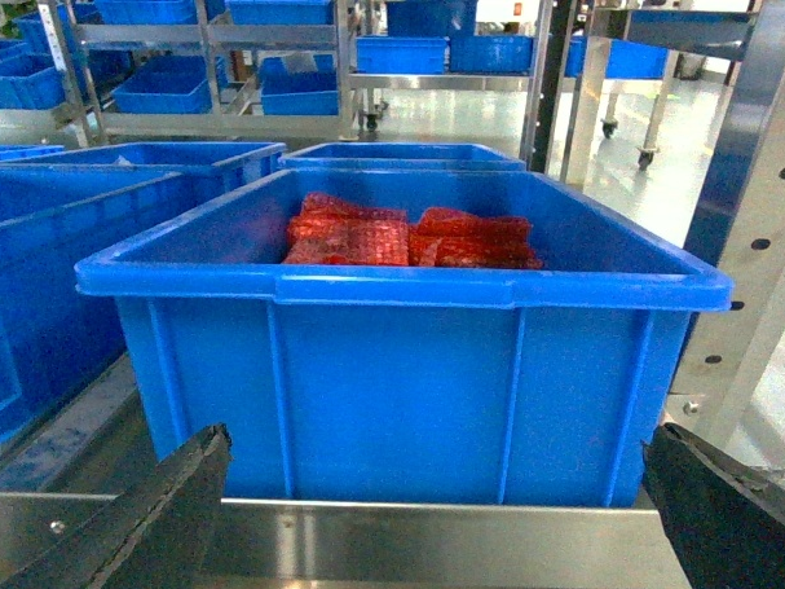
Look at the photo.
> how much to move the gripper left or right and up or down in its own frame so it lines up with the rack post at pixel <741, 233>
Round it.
Right by 24 cm / down by 6 cm.
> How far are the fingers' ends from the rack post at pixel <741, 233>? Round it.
Approximately 37 cm.
